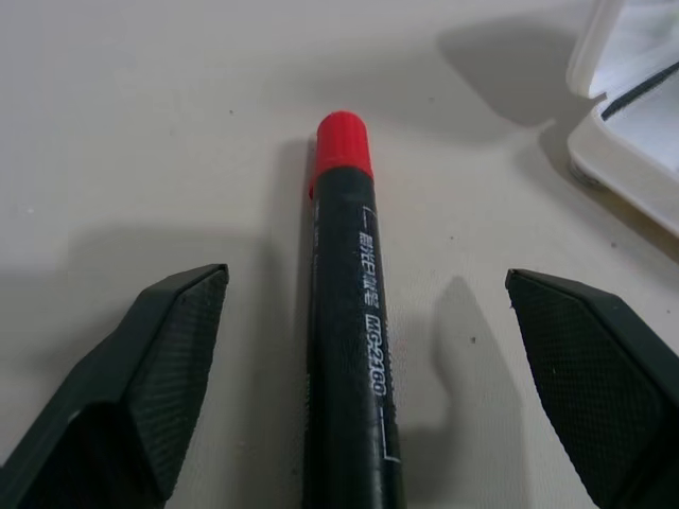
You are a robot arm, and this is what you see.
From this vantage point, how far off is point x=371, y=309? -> approx. 3.6 in
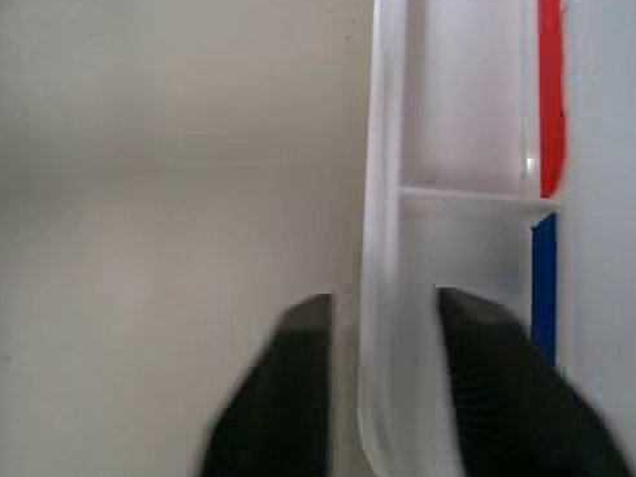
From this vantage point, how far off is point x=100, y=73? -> approx. 5.1 in
